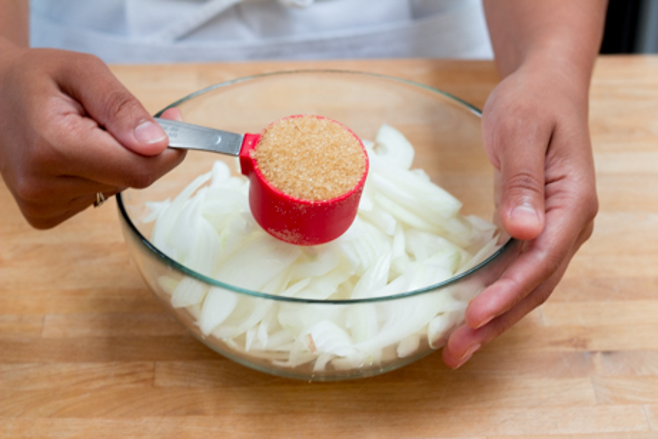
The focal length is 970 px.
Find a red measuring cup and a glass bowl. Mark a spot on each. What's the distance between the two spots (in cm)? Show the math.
Red measuring cup: at (271, 196), depth ≈ 57.5 cm
Glass bowl: at (292, 316), depth ≈ 54.2 cm
Difference across the image ≈ 6.9 cm
Depth difference = 57.5 - 54.2 = 3.3 cm
Total distance = sqrt(difference across the image^2 + depth difference^2) = sqrt(6.9^2 + 3.3^2) = 7.6 cm
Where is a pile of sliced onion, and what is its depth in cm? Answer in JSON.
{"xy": [332, 270], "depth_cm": 61.3}
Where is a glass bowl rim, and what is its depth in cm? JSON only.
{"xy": [308, 301], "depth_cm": 52.0}
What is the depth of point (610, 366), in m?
0.633
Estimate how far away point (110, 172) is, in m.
0.558
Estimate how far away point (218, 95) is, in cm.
72.1
